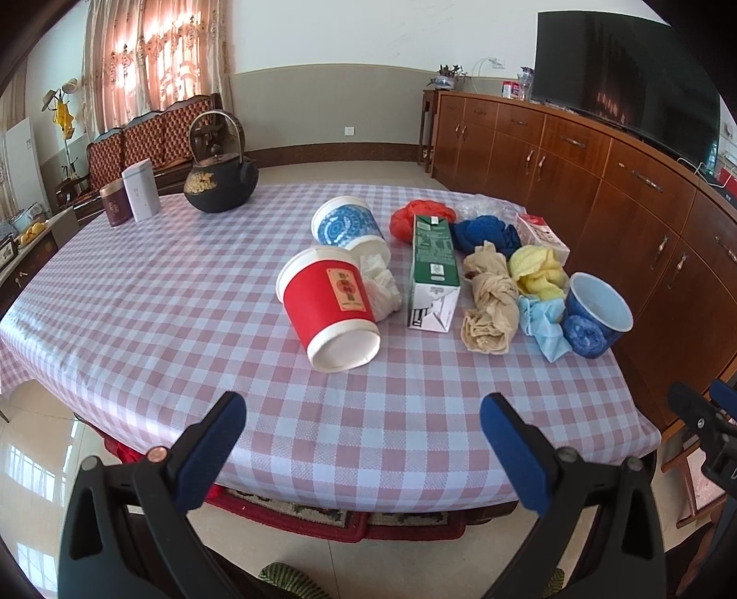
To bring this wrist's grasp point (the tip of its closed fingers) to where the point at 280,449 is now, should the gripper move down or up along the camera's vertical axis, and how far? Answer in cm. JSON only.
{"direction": "down", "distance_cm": 5.5}

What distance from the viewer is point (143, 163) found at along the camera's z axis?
1.320 ft

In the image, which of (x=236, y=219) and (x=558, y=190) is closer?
(x=236, y=219)

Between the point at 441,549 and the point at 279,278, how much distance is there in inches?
23.75

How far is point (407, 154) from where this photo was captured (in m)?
2.434

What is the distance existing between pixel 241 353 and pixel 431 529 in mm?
448

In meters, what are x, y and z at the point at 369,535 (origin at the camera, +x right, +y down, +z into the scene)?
(0.016, 0.389, 0.384)

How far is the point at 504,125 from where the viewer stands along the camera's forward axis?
1.093 meters

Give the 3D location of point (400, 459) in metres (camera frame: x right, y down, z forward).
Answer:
(0.026, 0.094, 0.163)

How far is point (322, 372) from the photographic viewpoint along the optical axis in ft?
0.700

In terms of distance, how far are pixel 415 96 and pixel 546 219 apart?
1905 mm

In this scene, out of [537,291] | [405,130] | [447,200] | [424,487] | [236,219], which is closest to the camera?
[424,487]

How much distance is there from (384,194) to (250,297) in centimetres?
34.1

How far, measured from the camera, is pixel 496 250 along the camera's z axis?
32.2 centimetres

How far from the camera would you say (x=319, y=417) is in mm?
185

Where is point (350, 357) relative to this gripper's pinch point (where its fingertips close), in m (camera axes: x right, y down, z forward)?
(-0.007, -0.002, 0.077)

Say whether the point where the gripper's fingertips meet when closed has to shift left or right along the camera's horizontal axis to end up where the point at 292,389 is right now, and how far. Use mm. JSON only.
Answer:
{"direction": "left", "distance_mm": 50}

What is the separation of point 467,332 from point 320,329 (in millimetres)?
127

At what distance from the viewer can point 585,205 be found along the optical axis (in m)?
0.764

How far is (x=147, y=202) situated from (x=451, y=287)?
62.9 centimetres

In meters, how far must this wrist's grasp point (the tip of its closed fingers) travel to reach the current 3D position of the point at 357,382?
0.079

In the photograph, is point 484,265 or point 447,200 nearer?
point 484,265

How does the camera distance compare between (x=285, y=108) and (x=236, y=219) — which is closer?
(x=236, y=219)

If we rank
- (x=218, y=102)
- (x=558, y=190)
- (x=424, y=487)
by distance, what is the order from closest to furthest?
1. (x=424, y=487)
2. (x=558, y=190)
3. (x=218, y=102)

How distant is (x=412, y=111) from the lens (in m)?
2.118

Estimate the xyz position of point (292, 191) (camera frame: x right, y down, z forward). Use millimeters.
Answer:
(-135, -244, 514)

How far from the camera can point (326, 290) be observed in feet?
0.644
